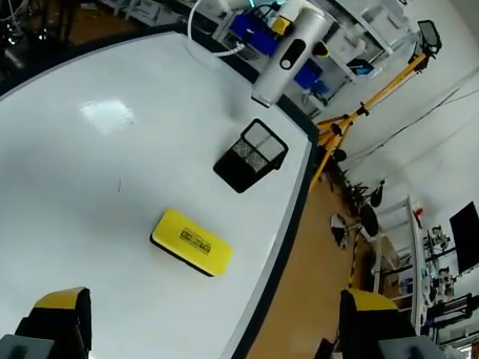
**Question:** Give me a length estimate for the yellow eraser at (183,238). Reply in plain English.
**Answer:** Best guess, 4.1 inches.

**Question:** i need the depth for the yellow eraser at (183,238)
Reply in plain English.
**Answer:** Around 11.0 inches.

